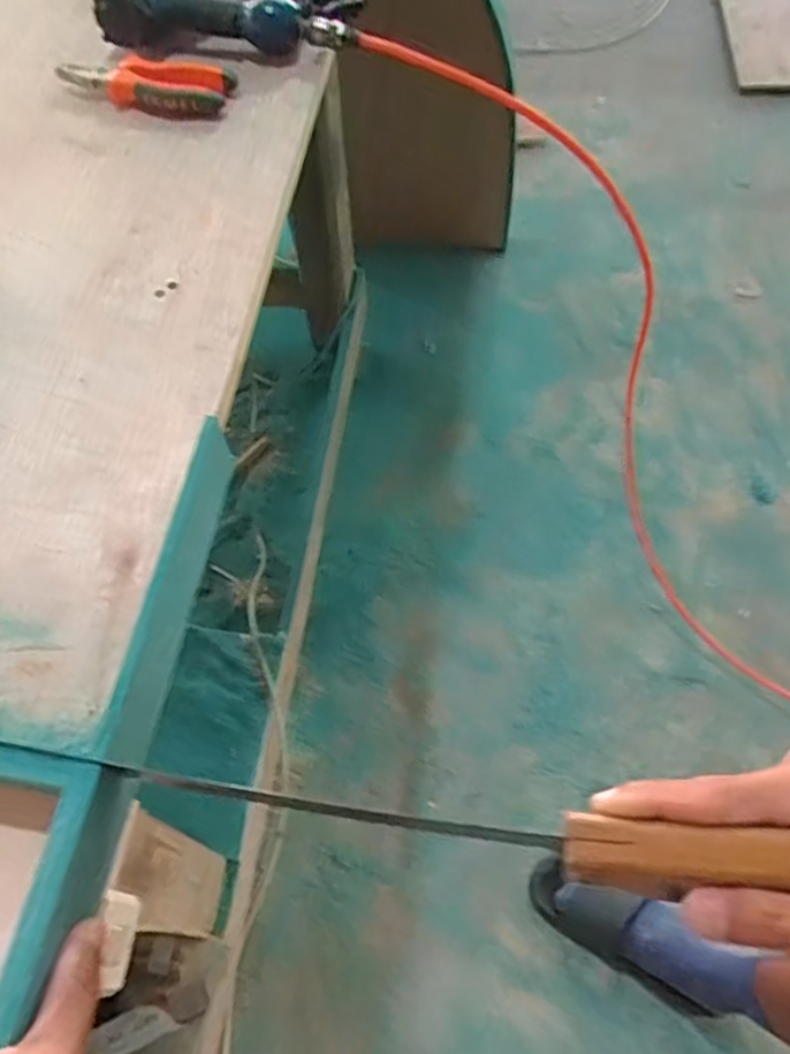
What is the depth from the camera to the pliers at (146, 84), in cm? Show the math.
Edges: (55, 72), (235, 88)
Physical span across the view ~ 17.0 cm
Apparent span = sqrt((235 - 55)**2 + (88 - 72)**2) = 181 px
Focal length ~ 750 px
Depth = focal length * physical span / apparent span = 750 * 17.0 / 181 = 70.4 cm
